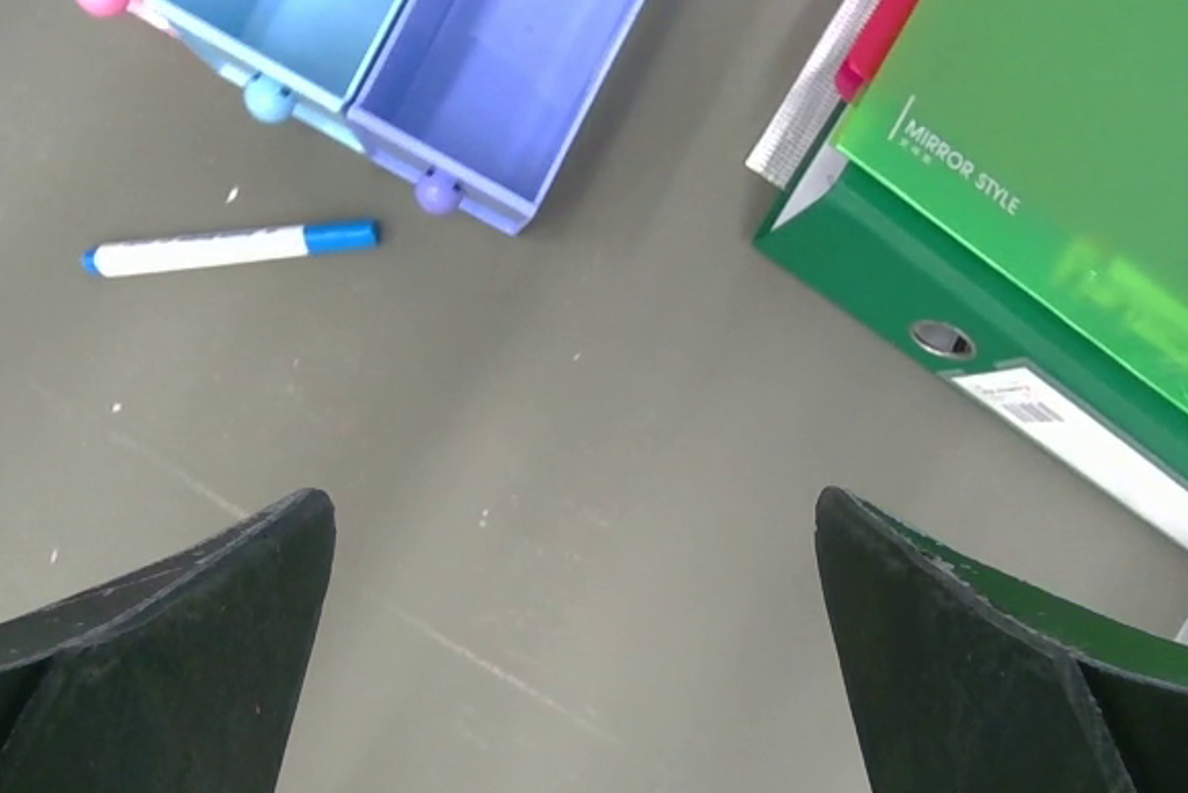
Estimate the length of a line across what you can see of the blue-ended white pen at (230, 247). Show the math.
Real size: about 12.5 cm
Opposite edges: (82, 263), (378, 233)
Apparent size = sqrt((378 - 82)^2 + (263 - 233)^2) = 298 px
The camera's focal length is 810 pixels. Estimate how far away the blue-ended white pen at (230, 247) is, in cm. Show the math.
Depth = focal length * real size / apparent size = 810 * 12.5 / 298 = 34.0 cm
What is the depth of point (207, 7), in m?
0.309
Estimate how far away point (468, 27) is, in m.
0.356
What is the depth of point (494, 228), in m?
0.366
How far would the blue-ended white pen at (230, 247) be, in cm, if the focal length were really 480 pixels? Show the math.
Depth = focal length * real size / apparent size = 480 * 12.5 / 298 = 20.1 cm
